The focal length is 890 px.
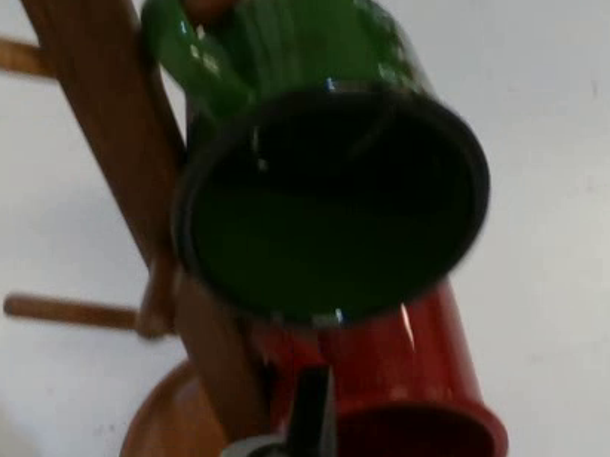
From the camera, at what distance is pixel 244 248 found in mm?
289

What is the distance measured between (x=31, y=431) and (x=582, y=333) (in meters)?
0.301

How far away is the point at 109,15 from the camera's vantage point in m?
0.222

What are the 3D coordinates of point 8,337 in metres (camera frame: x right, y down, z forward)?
(-0.173, 0.064, 0.541)

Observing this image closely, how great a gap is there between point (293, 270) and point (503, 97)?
0.358m

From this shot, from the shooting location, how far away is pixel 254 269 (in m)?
0.285

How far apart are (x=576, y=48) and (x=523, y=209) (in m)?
0.156

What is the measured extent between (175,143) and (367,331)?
123 mm

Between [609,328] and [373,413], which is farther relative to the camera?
[609,328]

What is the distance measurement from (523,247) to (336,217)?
23.9 centimetres

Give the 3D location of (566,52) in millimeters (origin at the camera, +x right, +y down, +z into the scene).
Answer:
(184, -124, 624)

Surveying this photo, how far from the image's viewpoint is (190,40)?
0.223 m

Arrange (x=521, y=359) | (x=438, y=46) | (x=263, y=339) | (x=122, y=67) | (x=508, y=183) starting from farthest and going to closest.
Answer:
(x=438, y=46)
(x=508, y=183)
(x=521, y=359)
(x=263, y=339)
(x=122, y=67)

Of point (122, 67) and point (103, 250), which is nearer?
point (122, 67)

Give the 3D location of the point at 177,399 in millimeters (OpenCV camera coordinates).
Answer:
(-65, 88, 468)

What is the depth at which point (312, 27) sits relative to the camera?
0.760ft

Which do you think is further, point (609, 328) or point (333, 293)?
point (609, 328)

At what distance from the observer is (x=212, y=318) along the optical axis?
0.325 meters

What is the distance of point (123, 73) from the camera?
23.5 cm

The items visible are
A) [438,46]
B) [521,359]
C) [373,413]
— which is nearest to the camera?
[373,413]

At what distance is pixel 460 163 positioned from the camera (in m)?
0.255

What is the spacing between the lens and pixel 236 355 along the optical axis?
34.6 cm

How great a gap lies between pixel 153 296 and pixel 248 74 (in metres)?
0.076
